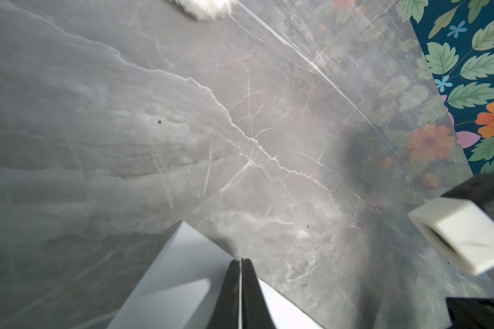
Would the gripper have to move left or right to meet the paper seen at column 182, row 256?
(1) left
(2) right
1
